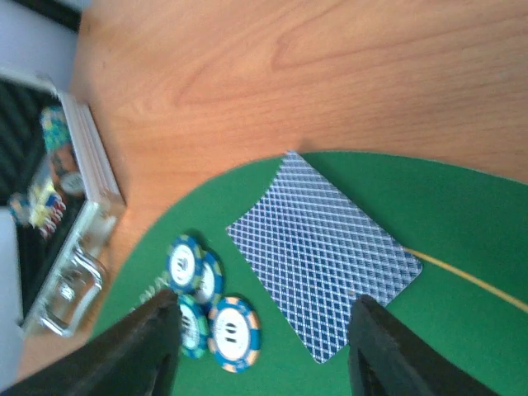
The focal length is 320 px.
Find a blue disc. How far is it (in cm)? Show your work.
Pixel: (184, 255)
Opposite edges: (184, 234), (184, 292)
Size in pixels = 292 - 234 = 58 px
Real size ≈ 3.8 cm
Depth = focal length × real size / size in pixels = 320 × 3.8 / 58 = 21.0 cm
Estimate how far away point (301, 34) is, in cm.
18.9
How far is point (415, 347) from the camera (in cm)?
6.1
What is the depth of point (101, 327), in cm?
29.6
